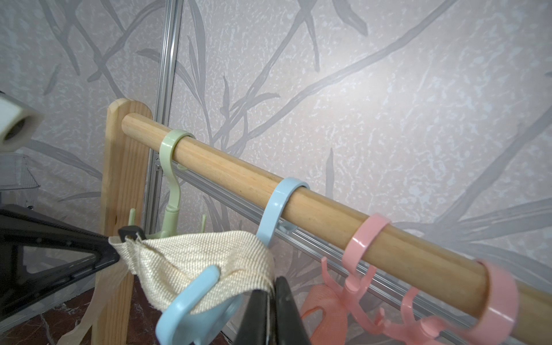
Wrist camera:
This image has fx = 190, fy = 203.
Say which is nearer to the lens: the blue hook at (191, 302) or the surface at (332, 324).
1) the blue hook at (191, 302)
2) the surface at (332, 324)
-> 1
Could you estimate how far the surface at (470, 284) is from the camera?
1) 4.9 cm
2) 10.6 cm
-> 2
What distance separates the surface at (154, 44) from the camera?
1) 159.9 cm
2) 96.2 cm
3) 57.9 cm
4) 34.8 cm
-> 3
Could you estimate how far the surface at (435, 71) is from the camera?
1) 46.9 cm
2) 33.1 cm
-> 2
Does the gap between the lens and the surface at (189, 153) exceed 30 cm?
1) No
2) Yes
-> 1
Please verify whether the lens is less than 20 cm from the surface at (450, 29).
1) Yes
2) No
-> 2
